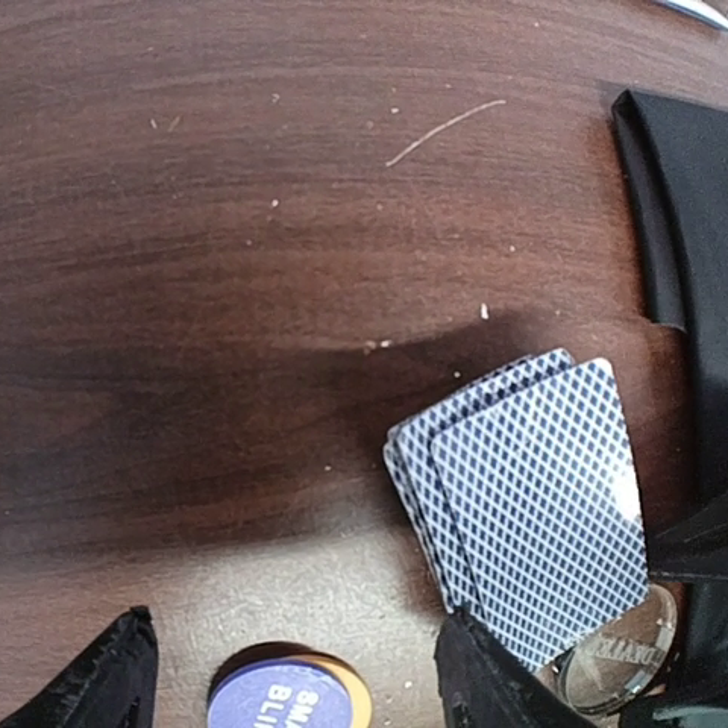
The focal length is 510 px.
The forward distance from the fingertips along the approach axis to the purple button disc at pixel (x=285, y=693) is 2.0 cm.
